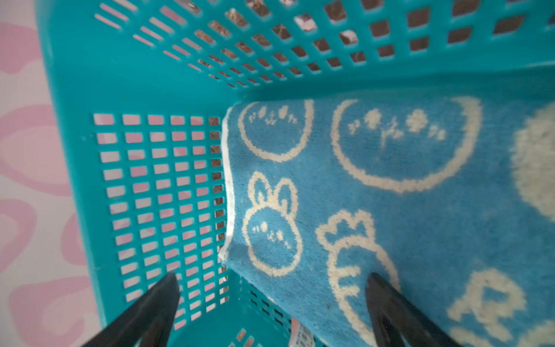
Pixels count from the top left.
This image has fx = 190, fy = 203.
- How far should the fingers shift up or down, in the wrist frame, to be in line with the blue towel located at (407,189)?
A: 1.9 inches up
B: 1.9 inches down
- A
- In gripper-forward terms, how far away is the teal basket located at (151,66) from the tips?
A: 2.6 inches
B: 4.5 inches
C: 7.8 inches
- A
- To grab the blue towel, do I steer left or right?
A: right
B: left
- A
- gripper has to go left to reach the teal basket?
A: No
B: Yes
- B
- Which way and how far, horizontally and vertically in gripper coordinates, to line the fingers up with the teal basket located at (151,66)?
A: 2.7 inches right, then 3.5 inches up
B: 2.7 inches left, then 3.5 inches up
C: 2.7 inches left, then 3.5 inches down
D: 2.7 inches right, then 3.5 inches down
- B
